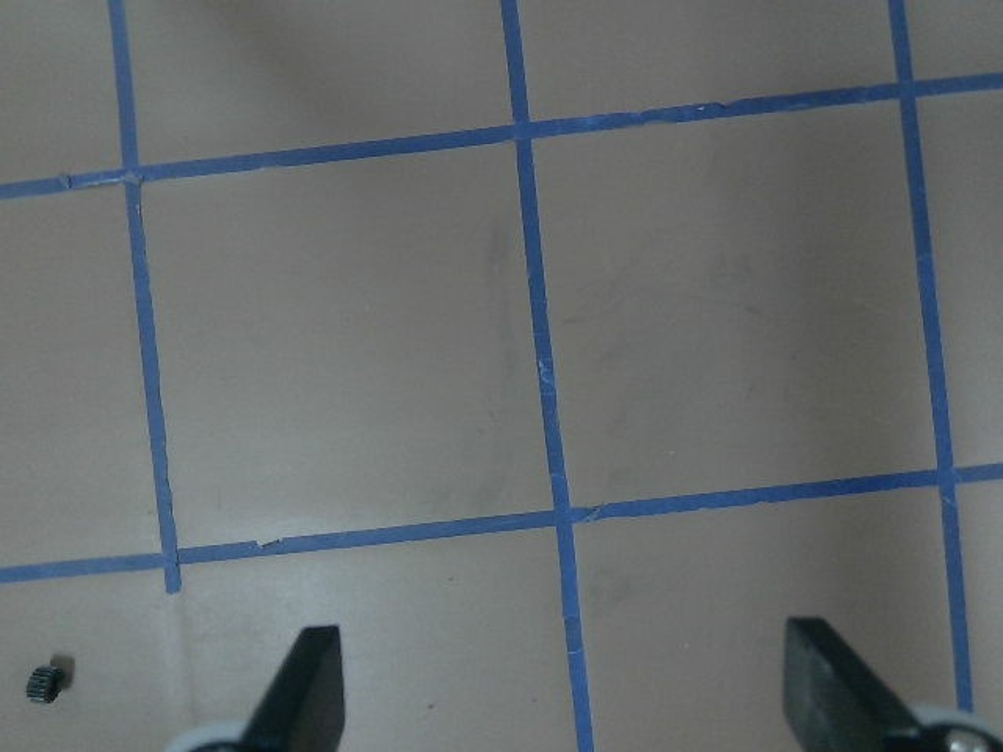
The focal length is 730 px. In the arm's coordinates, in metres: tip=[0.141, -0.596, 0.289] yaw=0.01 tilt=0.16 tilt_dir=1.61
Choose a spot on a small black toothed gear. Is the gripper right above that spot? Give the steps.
Small black toothed gear: pixel (47, 677)
Spot straight below the gripper: (529, 493)
Offset right in the picture ~ -0.302 m
Offset up in the picture ~ -0.106 m
Picture right, in the arm's axes = (cos(yaw), sin(yaw)) = (cos(0.01), sin(0.01)) = (1.000, 0.010)
Picture up, in the arm's axes = (-sin(yaw), cos(yaw)) = (-0.010, 1.000)
Move = offset right * picture right + offset up * picture up = -0.302 * (1.000, 0.010) + (-0.106) * (-0.010, 1.000) = (-0.301, -0.109) m
Target = tip + move = (0.141, -0.596) + (-0.301, -0.109) = (-0.160, -0.705) m
Length of the move = sqrt((-0.301)**2 + (-0.109)**2) = 0.320 m
Lined up (within 0.02 m)? 0.320 >= 0.02, so no
